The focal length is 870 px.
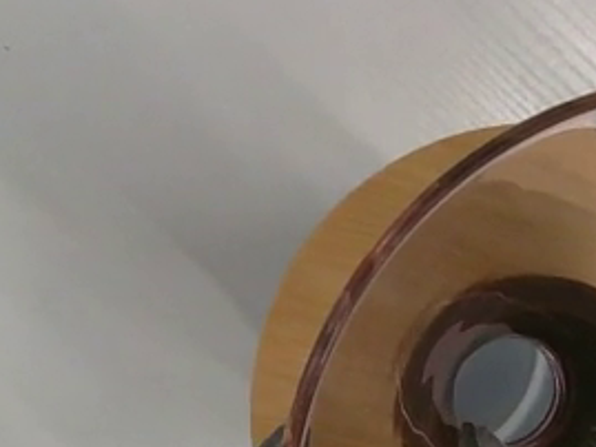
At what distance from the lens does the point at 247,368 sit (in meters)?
0.318

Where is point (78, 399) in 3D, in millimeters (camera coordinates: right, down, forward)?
(-79, 64, 318)

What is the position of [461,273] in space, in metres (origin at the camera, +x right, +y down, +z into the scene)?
(0.035, 0.011, 0.182)

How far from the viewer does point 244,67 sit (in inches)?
12.71

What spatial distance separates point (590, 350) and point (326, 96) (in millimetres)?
161

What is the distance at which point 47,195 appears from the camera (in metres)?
0.321

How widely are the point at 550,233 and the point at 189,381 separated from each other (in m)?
0.176

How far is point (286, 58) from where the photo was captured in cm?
32.3

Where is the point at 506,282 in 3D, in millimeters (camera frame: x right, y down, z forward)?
(46, 13, 185)

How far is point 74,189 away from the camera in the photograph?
0.321 meters

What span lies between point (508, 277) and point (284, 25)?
169 mm

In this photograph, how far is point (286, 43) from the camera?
1.061ft

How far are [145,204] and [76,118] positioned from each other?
38mm

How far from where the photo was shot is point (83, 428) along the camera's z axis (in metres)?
0.318

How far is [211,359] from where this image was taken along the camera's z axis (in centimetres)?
31.8

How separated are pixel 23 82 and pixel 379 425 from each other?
8.06 inches

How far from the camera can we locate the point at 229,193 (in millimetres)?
321
